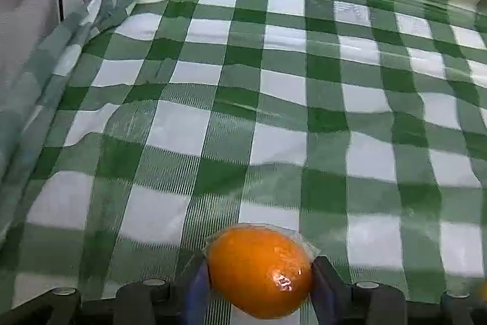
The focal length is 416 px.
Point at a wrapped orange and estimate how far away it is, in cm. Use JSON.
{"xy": [257, 274], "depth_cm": 13.4}
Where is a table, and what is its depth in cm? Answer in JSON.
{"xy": [330, 127], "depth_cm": 26.5}
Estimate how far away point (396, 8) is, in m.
0.368
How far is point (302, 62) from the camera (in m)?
0.305
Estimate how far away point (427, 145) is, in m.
0.268
